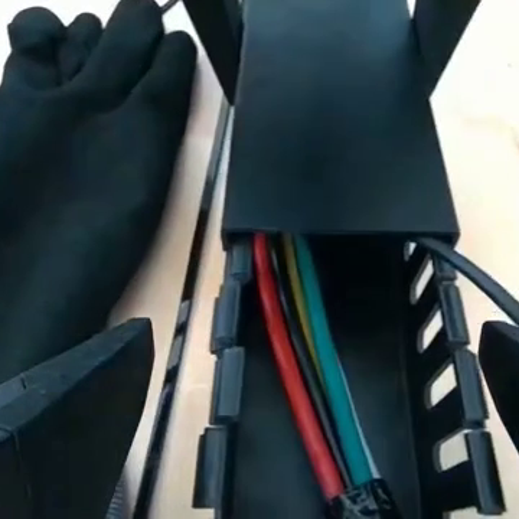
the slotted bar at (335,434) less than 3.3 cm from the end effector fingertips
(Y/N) Y
